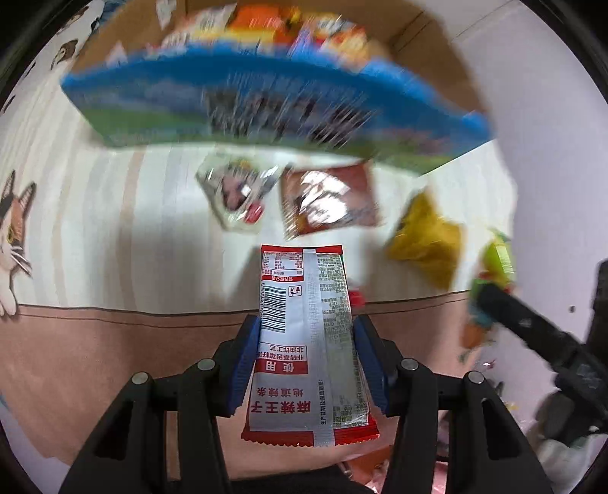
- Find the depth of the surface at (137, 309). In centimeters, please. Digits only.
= 13.6
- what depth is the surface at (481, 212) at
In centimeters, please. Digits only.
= 25.4
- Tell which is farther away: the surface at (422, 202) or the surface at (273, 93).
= surface at (422, 202)
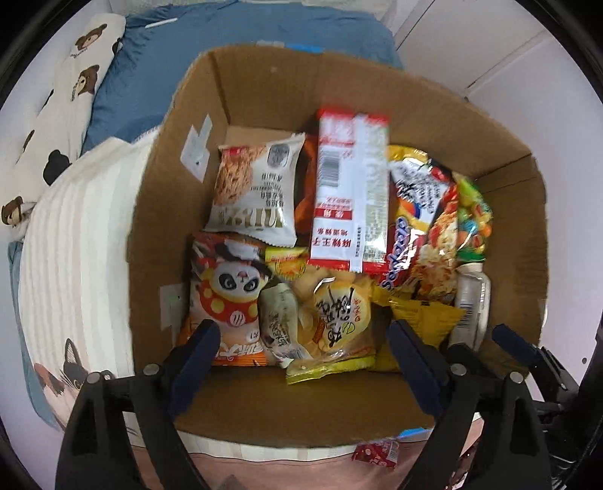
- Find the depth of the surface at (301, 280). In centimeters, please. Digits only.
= 17.0
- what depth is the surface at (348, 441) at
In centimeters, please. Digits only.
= 9.7
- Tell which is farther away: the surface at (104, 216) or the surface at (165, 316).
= surface at (104, 216)
